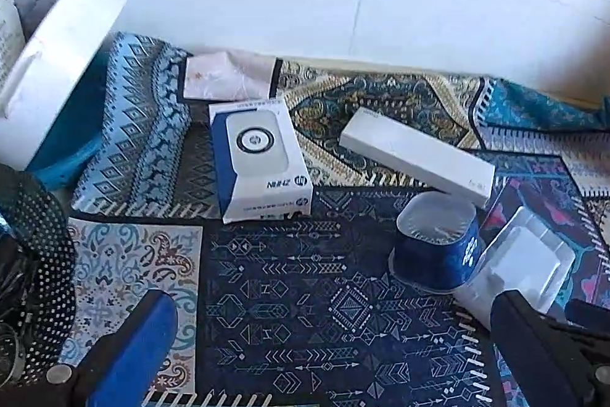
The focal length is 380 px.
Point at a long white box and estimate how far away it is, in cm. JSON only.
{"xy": [437, 163], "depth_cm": 35.7}
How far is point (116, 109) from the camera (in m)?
0.27
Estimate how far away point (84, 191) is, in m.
0.27
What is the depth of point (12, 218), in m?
0.20
